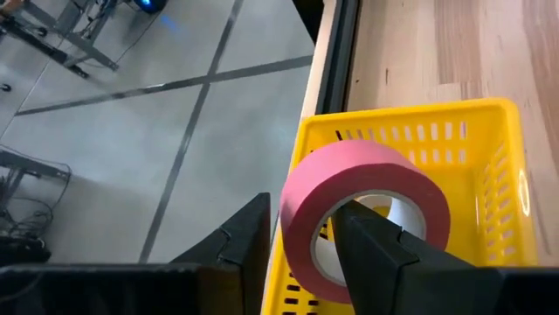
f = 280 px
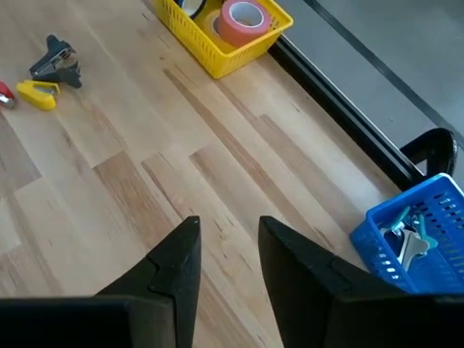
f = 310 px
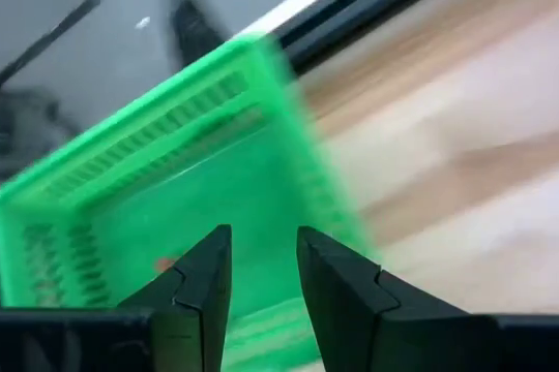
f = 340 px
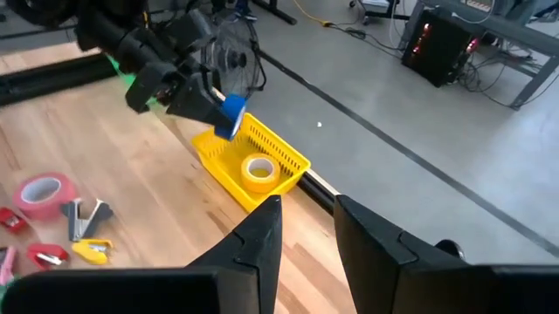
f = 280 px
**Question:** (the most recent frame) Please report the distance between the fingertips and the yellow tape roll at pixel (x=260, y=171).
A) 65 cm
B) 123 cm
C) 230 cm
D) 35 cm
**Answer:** D

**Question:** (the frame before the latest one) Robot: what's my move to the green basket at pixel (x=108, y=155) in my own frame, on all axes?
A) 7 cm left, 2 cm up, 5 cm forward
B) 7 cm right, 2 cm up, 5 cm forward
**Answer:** A

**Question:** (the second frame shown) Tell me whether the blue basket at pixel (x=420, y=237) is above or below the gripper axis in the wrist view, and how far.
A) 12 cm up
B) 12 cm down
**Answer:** B

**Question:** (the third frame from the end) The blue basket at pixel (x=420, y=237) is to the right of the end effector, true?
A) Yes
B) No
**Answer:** A

